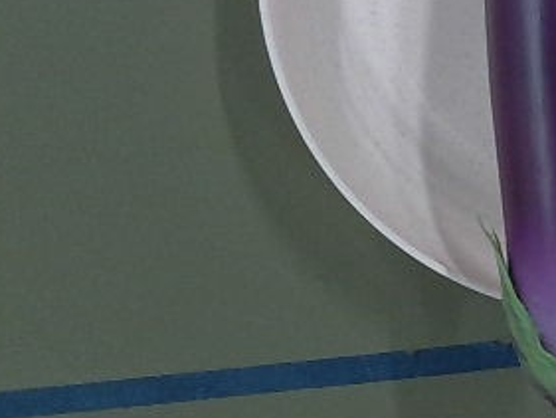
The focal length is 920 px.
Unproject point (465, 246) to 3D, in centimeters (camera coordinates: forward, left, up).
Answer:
(30.0, -6.1, -1.3)

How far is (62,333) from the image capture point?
35.1 cm

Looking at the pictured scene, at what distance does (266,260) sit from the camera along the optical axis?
33.6 centimetres

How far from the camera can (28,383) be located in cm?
35.5

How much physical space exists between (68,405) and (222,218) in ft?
0.286

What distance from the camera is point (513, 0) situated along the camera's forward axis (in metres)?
0.271

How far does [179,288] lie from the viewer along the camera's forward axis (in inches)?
13.47

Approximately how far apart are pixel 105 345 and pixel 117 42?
0.355 ft

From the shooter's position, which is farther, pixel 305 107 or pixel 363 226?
pixel 363 226

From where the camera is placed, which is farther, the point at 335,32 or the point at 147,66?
the point at 147,66

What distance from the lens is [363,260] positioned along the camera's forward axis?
0.330 meters

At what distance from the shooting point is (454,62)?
310 mm

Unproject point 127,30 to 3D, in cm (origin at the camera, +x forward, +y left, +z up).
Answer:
(33.4, 5.3, 6.3)

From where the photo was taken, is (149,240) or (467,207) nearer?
(467,207)

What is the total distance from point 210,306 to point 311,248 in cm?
4.2

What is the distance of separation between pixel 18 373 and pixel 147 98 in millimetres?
109

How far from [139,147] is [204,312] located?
63 mm

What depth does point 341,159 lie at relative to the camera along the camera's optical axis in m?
0.302

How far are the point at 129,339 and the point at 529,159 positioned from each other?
0.161m

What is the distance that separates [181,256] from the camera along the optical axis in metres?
0.341

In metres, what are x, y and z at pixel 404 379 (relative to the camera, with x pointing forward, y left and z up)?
(0.332, -0.045, -0.061)
